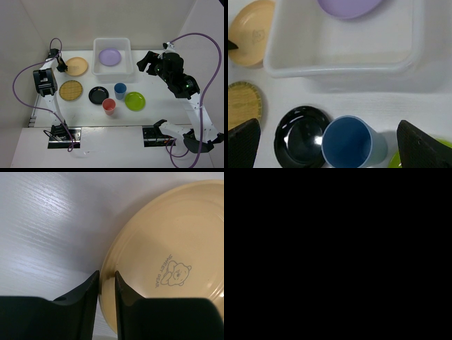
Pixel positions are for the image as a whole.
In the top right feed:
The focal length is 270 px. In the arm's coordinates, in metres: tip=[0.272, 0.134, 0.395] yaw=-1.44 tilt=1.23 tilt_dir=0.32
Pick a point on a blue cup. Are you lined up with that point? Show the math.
Blue cup: pixel (346, 144)
Spot straight below the gripper: (435, 162)
Offset right in the picture ≈ -0.141 m
Offset up in the picture ≈ 0.031 m
Picture right, in the arm's axes = (cos(yaw), sin(yaw)) = (cos(-1.44), sin(-1.44)) = (0.130, -0.991)
Picture up, in the arm's axes = (-sin(yaw), cos(yaw)) = (0.991, 0.130)
Move = offset right * picture right + offset up * picture up = -0.141 * (0.130, -0.991) + 0.031 * (0.991, 0.130) = (0.012, 0.144) m
New position = tip + move = (0.272, 0.134) + (0.012, 0.144) = (0.284, 0.278) m
Length of the move = sqrt(0.012^2 + 0.144^2) = 0.144 m
Lined up (within 0.02 m)? 0.144 >= 0.02, so no
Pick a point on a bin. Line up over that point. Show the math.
Bin: pixel (414, 10)
Spot straight below the gripper: (435, 162)
Offset right in the picture ≈ 0.011 m (measured parallel to the ground, though from here the point appears left of the landing spot)
Offset up in the picture ≈ 0.227 m
Picture right, in the arm's axes = (cos(yaw), sin(yaw)) = (cos(-1.44), sin(-1.44)) = (0.130, -0.991)
Picture up, in the arm's axes = (-sin(yaw), cos(yaw)) = (0.991, 0.130)
Move = offset right * picture right + offset up * picture up = 0.011 * (0.130, -0.991) + 0.227 * (0.991, 0.130) = (0.226, 0.019) m
New position = tip + move = (0.272, 0.134) + (0.226, 0.019) = (0.498, 0.153) m
Length of the move = sqrt(0.226^2 + 0.019^2) = 0.227 m
Lined up to begin with (within 0.02 m)? 0.227 >= 0.02, so no
